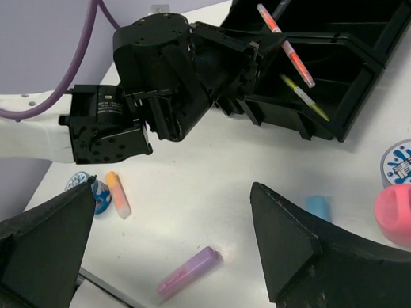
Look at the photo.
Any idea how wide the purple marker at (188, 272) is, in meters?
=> 0.028 m
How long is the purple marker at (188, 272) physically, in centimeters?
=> 10.6 cm
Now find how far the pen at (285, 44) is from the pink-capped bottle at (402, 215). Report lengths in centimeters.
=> 25.1 cm
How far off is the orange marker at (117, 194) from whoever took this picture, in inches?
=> 23.8 in
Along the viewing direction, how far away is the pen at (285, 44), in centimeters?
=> 39.4 cm
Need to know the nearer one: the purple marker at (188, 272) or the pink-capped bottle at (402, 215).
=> The pink-capped bottle
